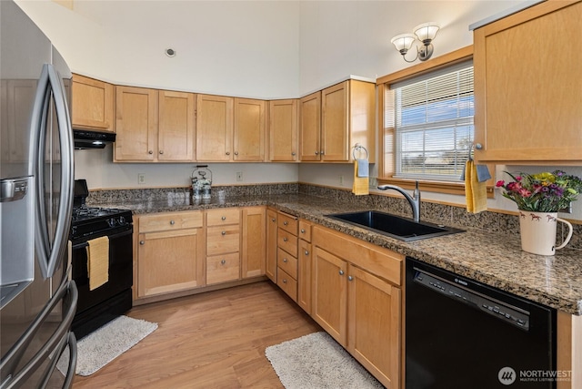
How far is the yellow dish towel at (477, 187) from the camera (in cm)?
160.9
